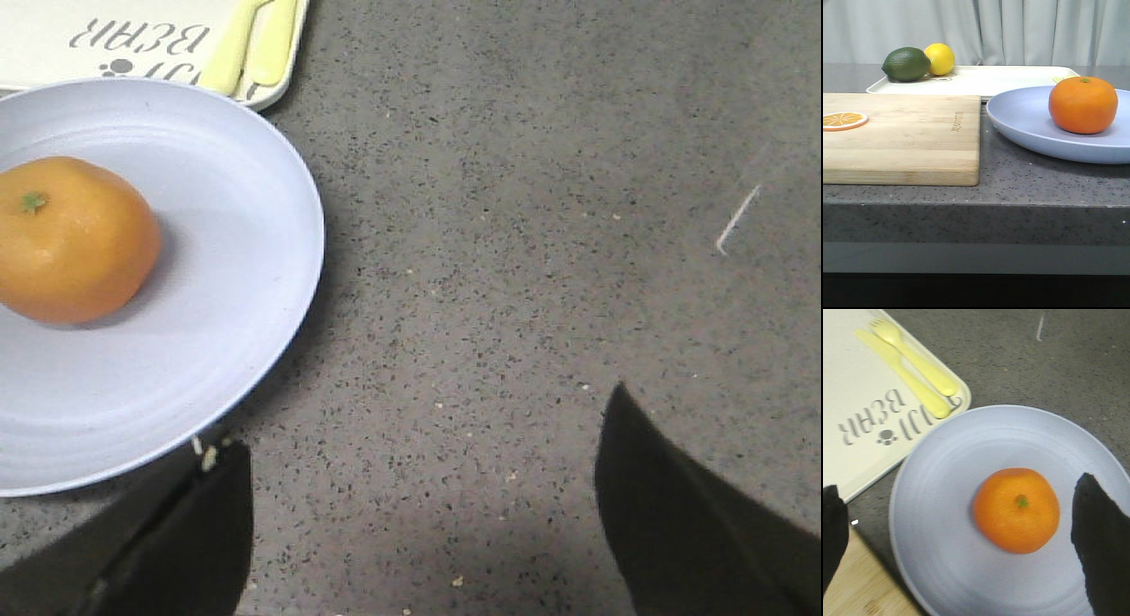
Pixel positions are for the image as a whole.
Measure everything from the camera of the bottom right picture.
From where the picture was taken, the orange seen at (1016,509) is about 26 centimetres away.
Edge to edge, the orange seen at (1016,509) spans 7 centimetres.
The camera is separated from the plate seen at (947,562) by 29 centimetres.
